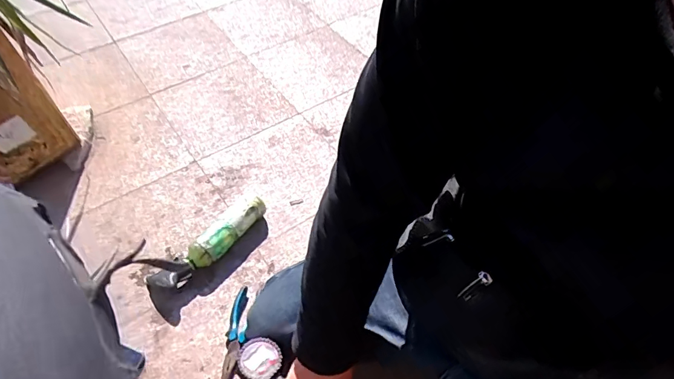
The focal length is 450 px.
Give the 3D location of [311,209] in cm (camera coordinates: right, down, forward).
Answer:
(-5.8, 4.7, 105.3)

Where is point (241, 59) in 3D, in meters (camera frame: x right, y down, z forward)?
(-0.301, -0.410, 1.434)

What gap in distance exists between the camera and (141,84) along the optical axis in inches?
49.43

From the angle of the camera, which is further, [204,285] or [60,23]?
[60,23]

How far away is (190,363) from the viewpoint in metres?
0.814

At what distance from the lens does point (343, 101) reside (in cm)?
130.4

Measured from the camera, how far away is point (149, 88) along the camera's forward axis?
4.151ft

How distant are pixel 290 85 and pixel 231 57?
23.4cm

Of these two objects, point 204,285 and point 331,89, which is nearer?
point 204,285

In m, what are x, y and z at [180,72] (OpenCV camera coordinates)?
(-0.459, -0.341, 1.332)

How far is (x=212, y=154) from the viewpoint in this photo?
1.132 meters

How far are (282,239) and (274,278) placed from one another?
20.4cm

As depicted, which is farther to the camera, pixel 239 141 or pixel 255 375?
pixel 239 141

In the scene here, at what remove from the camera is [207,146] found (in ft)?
3.772

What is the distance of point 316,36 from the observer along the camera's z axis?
1.545m

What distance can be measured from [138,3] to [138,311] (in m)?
1.156

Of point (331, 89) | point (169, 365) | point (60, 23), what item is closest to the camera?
point (169, 365)

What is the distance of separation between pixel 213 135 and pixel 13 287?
3.615ft

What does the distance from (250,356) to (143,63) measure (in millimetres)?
982

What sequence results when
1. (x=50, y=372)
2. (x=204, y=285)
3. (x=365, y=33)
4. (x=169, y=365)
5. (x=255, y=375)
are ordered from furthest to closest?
1. (x=365, y=33)
2. (x=204, y=285)
3. (x=169, y=365)
4. (x=255, y=375)
5. (x=50, y=372)

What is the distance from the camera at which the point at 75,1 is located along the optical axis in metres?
1.394

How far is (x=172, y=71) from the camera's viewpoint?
133.2cm

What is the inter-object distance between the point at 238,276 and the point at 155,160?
38.9 cm
